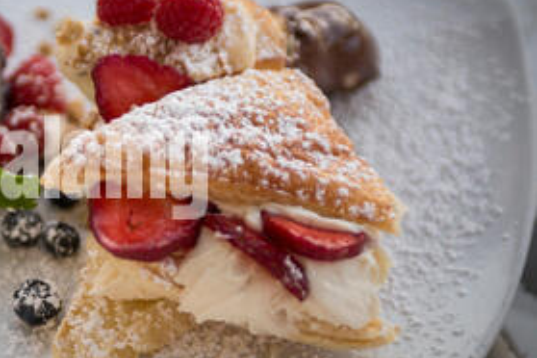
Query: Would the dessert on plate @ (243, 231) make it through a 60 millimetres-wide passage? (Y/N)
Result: N.
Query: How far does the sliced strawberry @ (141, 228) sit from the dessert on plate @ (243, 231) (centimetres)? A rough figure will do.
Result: Roughly 3 centimetres.
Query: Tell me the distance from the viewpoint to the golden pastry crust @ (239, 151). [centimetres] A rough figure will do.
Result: Roughly 42 centimetres.
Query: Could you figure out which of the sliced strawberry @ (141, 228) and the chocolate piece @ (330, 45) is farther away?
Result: The chocolate piece.
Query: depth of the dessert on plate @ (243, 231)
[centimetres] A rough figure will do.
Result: Roughly 42 centimetres.
